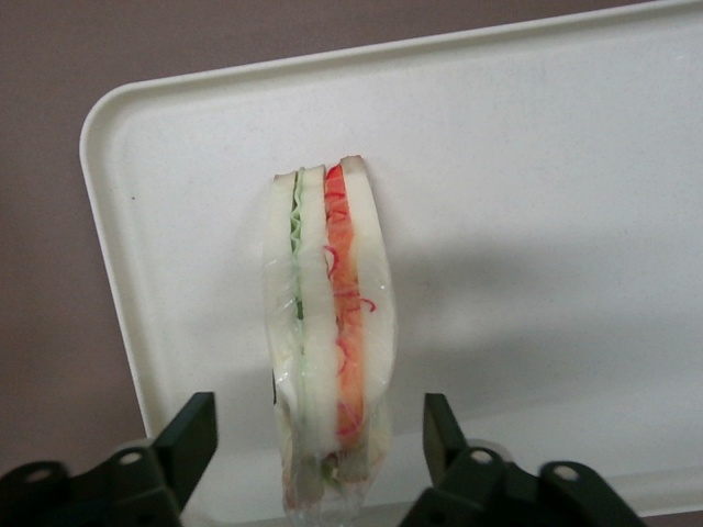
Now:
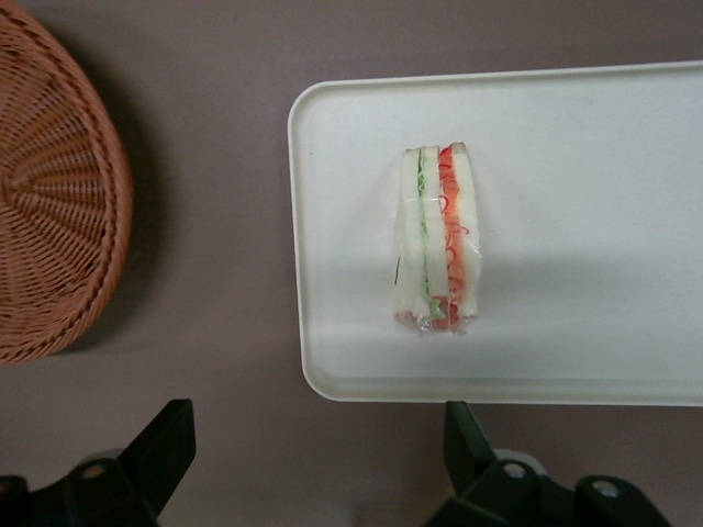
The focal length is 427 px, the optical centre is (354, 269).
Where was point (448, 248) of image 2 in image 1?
[340, 342]
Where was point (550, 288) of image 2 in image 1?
[523, 355]
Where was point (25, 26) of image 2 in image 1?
out of view
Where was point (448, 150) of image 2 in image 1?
[338, 170]
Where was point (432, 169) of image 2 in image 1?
[314, 203]
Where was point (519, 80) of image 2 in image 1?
[430, 52]
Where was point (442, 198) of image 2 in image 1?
[327, 250]
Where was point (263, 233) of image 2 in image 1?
[80, 327]
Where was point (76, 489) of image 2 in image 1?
on the gripper
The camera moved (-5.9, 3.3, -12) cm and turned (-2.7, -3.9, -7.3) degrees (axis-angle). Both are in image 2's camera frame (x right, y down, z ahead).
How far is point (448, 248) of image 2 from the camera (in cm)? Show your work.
Match in image 1: (340, 342)
Lens distortion: small
Corrected for the turn = (340, 342) rotated by (2.7, 3.9, 7.3) degrees = (361, 321)
Shift in x = 361 - 448 = -87 px
Pixels from centre = 361 - 354 = 7 px
Depth = (focal length * move right - pixels from centre * move ahead) / shift = (427 * (-5.9) - 7 * (-12)) / (-87) = (-2519.3 - (-84)) / (-87) = -2435.3 / (-87) = 28.0 cm
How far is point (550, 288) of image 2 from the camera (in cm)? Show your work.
Match in image 1: (523, 355)
Lens distortion: small
Corrected for the turn = (523, 355) rotated by (2.7, 3.9, 7.3) degrees = (544, 359)
Shift in y = 359 - 288 = 71 px
Pixels from centre = 359 - 269 = 90 px
Depth = (focal length * move down - pixels from centre * move ahead) / shift = (427 * 3.3 - 90 * (-12)) / 71 = (1409.1 - (-1080)) / 71 = 2489.1 / 71 = 35.1 cm
